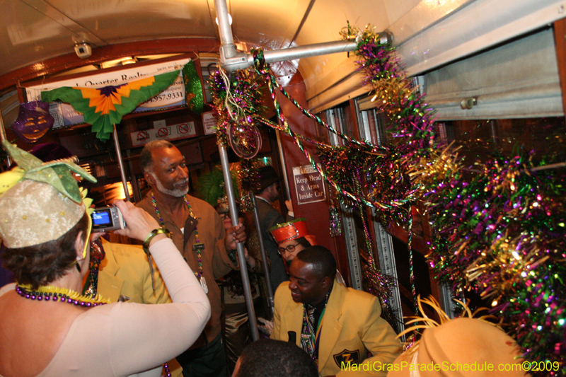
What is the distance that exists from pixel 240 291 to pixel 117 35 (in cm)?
298

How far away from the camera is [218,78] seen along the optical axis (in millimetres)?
1972

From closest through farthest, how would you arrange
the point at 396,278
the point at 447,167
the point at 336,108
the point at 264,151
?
the point at 447,167 < the point at 396,278 < the point at 336,108 < the point at 264,151

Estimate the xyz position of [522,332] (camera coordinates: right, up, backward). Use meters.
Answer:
(0.57, -0.34, -0.85)

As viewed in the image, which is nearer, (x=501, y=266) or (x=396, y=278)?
(x=501, y=266)

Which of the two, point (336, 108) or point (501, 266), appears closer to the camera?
point (501, 266)

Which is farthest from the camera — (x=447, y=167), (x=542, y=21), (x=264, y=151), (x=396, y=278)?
(x=264, y=151)

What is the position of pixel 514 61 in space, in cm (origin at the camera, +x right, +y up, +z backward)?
(67, 36, -103)

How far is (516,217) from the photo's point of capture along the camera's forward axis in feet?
2.77

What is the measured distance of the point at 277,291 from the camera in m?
2.56

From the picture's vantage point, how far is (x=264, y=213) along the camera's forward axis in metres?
3.91

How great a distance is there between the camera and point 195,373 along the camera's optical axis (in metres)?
2.92

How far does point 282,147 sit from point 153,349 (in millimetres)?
3249

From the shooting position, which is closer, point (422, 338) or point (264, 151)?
point (422, 338)

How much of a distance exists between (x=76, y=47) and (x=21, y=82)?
83 cm

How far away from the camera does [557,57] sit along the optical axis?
2.65 ft

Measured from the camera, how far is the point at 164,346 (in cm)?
121

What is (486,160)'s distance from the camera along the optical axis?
111 centimetres

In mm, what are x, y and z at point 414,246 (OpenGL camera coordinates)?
(799, -351, -2170)

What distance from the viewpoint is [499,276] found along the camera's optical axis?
2.92 ft

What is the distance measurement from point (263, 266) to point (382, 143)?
1533 mm

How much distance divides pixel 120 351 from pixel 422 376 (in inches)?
38.2

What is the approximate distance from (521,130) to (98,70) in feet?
11.1
